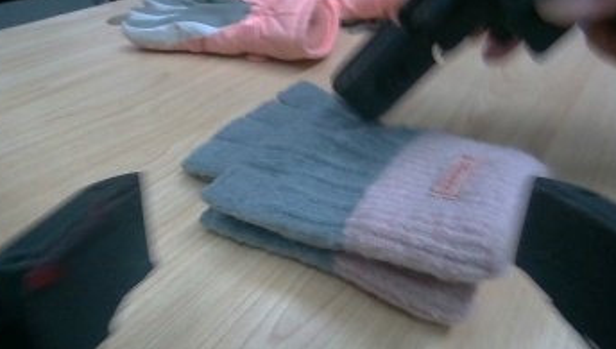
Comparing the spot at pixel (174, 195) and the spot at pixel (280, 179), the smaller distance from the camera belongs to the spot at pixel (280, 179).
The camera is separated from the spot at pixel (108, 251) by 72 millimeters.
In the comparison between the spot at pixel (230, 323) and the spot at pixel (242, 147), the closer to the camera is the spot at pixel (230, 323).
The spot at pixel (303, 178) lies at roughly 164 millimeters from the camera.
The distance separating the spot at pixel (242, 147) and the spot at pixel (303, 178) is roughly 49 millimeters.
